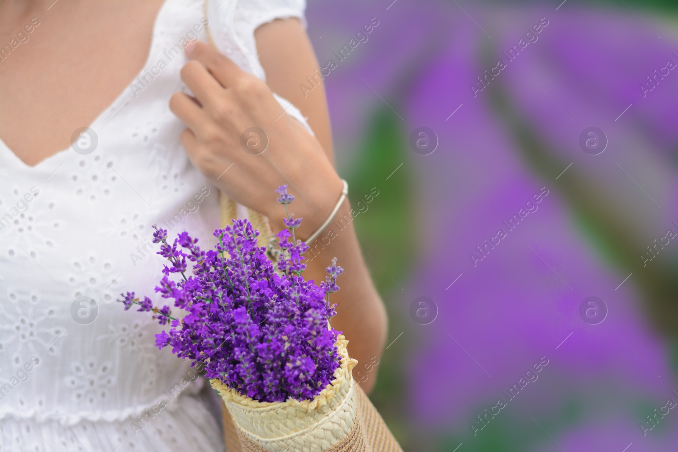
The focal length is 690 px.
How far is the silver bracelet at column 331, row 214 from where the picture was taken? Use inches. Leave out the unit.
20.5
